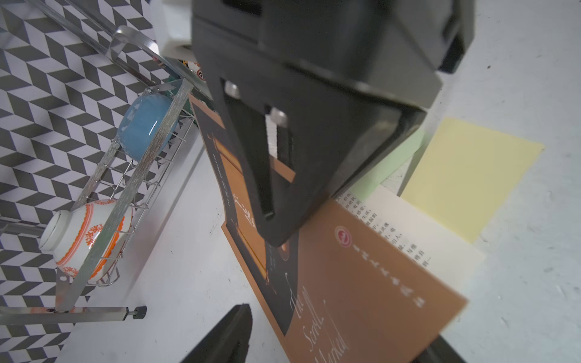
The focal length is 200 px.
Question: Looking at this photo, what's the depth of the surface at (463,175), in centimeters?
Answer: Looks like 14.0 centimeters.

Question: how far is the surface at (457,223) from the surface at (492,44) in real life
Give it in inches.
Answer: Just about 5.4 inches.

